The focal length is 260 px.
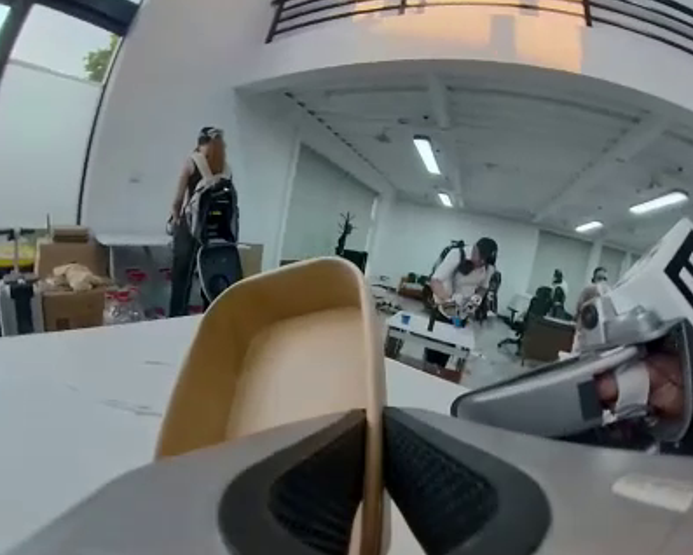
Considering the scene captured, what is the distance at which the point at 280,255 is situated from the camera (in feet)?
12.153

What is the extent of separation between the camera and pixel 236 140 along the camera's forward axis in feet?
8.611

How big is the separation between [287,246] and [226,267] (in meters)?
2.189

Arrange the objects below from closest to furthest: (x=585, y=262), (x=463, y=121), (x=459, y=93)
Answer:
(x=459, y=93) → (x=463, y=121) → (x=585, y=262)

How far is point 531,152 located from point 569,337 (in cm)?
260.8

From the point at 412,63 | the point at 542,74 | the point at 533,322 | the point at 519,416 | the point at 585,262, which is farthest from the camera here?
the point at 585,262

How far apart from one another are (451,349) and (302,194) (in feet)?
10.477

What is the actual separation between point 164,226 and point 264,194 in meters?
1.329

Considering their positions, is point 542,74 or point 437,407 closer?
point 437,407

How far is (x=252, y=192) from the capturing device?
301.9cm

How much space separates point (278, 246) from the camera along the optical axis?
362.3cm

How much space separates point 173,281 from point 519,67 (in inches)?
108.15

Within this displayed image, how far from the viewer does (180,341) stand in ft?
1.403

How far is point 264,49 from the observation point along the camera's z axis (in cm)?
220.0

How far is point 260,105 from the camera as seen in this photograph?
107.76 inches

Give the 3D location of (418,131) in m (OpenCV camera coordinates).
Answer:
(0.938, -1.968, 3.209)

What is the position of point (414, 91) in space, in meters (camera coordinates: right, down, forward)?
(0.671, -1.914, 2.331)

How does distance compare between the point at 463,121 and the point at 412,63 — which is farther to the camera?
the point at 463,121

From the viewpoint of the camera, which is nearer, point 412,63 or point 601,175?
point 412,63

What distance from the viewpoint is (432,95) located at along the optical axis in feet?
6.780

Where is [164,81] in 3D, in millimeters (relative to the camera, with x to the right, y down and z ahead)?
(-1626, -1736, 1787)

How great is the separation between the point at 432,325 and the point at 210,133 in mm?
1983

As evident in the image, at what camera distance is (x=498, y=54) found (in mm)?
1294
